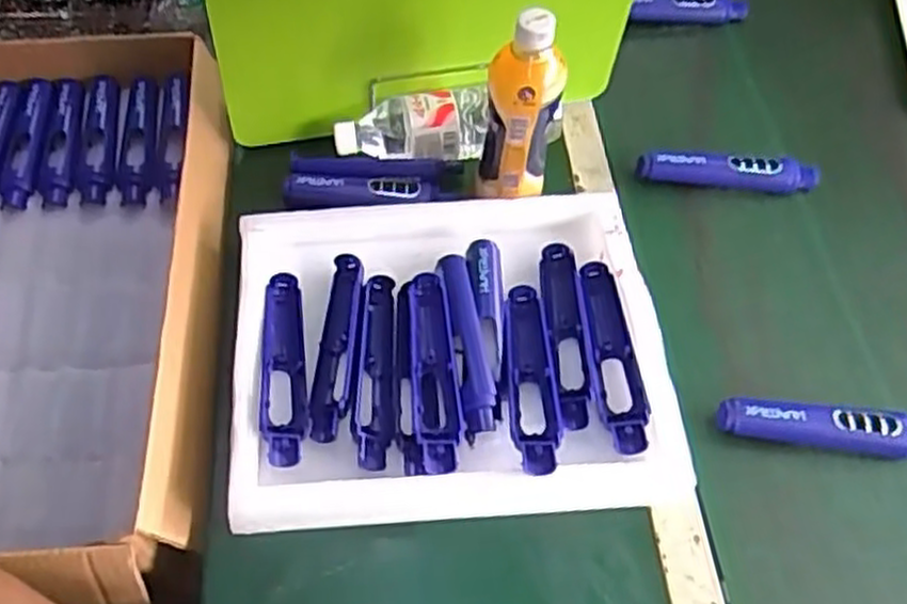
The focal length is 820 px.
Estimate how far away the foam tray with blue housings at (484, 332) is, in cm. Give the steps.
Opposite edges: (234, 361), (668, 364)
Actual size ≈ 36.8 cm
Size in the image = √((668 − 234)² + (364 − 361)²) = 434 px
Distance = focal length × actual size / size in the image = 820 × 36.8 / 434 = 69.5 cm
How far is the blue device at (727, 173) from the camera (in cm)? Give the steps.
Opposite edges: (636, 167), (819, 178)
Actual size ≈ 18.2 cm
Size in the image = √((819 − 636)² + (178 − 167)²) = 183 px
Distance = focal length × actual size / size in the image = 820 × 18.2 / 183 = 81.6 cm
